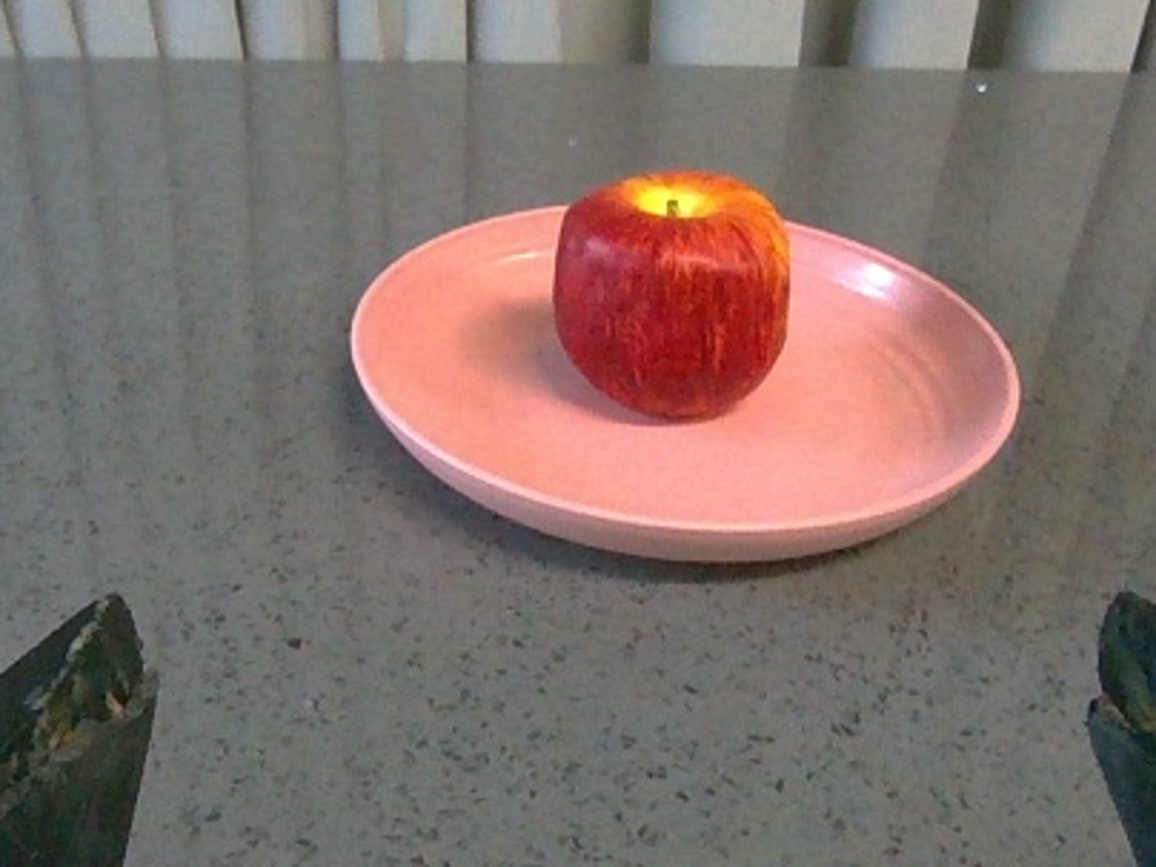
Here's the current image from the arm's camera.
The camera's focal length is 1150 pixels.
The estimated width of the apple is 0.07 meters.
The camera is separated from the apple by 0.31 meters.
